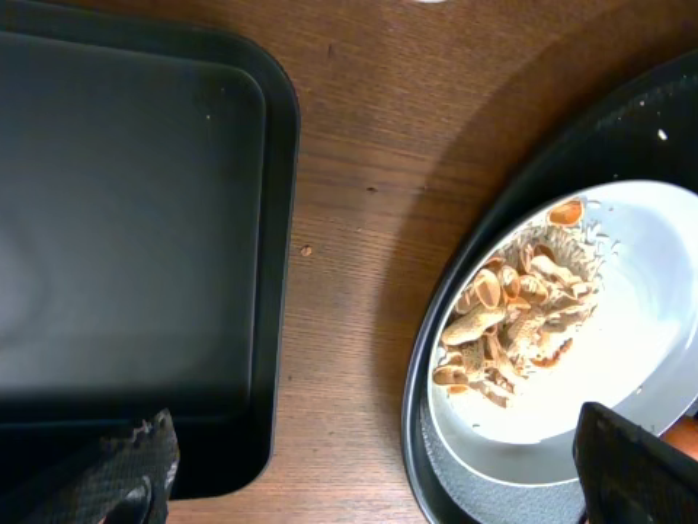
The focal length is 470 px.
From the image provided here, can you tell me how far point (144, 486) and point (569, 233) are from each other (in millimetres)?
209

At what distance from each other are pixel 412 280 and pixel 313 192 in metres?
0.066

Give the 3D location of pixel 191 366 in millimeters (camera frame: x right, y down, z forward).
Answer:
(-74, 49, 226)

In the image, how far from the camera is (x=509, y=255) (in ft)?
0.710

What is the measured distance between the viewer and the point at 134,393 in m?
0.226

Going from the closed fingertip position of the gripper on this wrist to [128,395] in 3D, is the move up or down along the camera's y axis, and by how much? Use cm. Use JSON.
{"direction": "down", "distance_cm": 2.8}

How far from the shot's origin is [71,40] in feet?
0.562

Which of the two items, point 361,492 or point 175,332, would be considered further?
point 361,492

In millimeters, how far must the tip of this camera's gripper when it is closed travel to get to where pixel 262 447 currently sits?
135

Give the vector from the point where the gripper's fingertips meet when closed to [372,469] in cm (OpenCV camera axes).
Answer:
(0.9, 8.8, 18.3)

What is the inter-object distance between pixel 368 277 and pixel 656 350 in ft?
0.626

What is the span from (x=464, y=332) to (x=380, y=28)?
0.136 meters

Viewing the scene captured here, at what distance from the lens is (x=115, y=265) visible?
203mm

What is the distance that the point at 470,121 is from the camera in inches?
8.22

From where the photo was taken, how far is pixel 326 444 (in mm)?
264

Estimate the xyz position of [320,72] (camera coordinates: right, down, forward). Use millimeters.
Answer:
(-11, -76, 191)

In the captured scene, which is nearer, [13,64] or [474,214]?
[13,64]

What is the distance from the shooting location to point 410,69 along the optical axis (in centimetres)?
19.6

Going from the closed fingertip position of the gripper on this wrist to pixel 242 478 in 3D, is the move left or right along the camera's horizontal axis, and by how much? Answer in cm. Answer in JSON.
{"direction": "left", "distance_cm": 5.1}

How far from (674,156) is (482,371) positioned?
0.147 m

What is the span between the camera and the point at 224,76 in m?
0.184

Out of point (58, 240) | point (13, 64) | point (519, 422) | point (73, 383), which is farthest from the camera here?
point (519, 422)

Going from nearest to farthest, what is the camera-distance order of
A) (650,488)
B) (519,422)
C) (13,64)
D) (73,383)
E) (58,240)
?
(650,488) → (13,64) → (58,240) → (73,383) → (519,422)

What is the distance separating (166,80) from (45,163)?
2.18 inches

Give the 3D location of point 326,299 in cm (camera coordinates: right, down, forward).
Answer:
(-1.0, 1.8, 23.0)

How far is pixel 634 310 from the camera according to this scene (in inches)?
10.25

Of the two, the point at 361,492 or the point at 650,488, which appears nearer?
the point at 650,488
